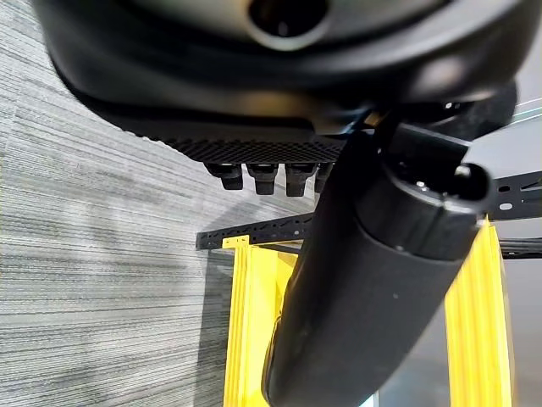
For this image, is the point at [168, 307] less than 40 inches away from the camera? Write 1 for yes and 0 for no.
1
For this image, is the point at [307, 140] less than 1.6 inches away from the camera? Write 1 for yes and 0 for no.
0
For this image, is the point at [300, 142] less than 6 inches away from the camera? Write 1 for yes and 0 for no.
1
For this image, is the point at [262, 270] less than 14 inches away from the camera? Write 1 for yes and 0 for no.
0
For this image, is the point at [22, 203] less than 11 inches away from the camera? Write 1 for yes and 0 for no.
0
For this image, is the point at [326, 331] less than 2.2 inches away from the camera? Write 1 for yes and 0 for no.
0
